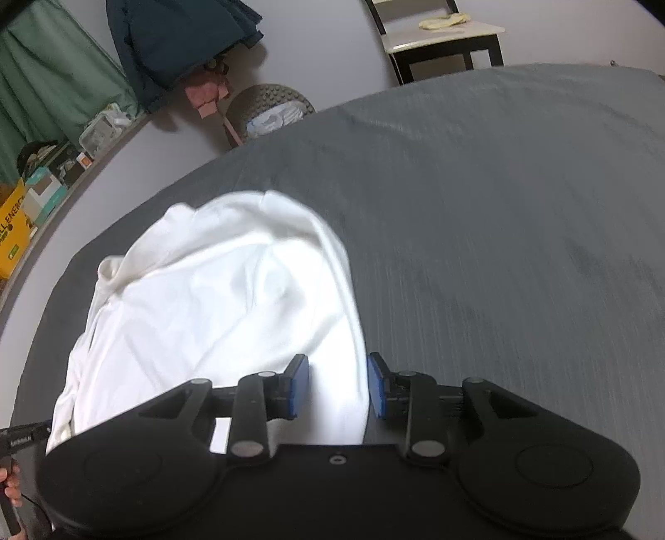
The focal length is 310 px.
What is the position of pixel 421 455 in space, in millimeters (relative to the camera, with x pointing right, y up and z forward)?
(16, -33, 53)

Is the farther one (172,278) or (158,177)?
(158,177)

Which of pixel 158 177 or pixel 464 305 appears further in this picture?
pixel 158 177

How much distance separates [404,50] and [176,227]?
3.252 ft

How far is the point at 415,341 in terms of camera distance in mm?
148

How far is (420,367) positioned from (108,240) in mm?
655

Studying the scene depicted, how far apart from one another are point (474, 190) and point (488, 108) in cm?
13.7

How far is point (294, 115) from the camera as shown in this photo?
1191 millimetres

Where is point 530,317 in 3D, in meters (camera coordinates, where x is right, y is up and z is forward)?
(0.093, -0.014, 0.128)

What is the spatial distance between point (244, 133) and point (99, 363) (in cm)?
140.1

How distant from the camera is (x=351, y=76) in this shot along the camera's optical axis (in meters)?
1.28

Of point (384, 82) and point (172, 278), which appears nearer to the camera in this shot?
point (172, 278)

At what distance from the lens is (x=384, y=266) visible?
18.3cm

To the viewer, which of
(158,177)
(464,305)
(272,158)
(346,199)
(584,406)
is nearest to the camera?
(584,406)

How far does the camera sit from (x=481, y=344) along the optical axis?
0.13 meters

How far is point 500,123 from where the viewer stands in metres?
0.22

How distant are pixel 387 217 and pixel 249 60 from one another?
1.53 meters

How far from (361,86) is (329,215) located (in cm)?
147.1

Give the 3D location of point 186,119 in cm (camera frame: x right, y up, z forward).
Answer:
(-77.1, 86.2, 126.6)

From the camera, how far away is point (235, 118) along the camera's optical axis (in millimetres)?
1332

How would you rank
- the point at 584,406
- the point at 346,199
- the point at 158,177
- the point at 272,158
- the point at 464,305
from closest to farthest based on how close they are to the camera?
the point at 584,406 → the point at 464,305 → the point at 346,199 → the point at 272,158 → the point at 158,177

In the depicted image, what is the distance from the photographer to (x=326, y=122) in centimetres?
35.1

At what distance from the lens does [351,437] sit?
0.12 m
